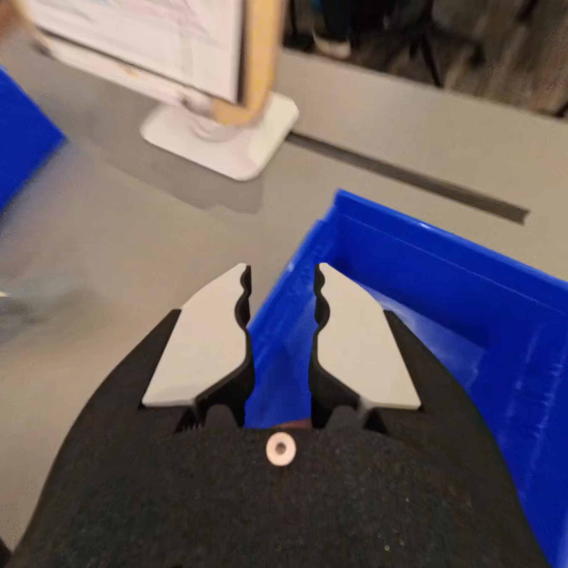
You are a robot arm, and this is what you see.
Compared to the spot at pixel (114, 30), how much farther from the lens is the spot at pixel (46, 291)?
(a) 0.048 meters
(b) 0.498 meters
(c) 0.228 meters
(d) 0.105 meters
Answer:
d
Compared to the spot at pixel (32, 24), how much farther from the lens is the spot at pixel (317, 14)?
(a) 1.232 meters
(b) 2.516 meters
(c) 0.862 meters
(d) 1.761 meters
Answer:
a
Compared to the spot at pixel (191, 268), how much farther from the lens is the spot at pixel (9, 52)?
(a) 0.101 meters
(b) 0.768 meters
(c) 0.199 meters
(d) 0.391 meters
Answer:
c
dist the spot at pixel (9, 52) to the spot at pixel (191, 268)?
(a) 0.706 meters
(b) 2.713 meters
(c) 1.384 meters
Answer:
a
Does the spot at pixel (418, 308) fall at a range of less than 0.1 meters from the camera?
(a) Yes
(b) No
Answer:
b
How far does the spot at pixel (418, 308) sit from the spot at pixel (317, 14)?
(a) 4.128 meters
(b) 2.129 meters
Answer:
b
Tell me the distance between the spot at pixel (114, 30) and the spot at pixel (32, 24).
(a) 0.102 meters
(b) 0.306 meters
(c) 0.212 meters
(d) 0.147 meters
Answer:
d
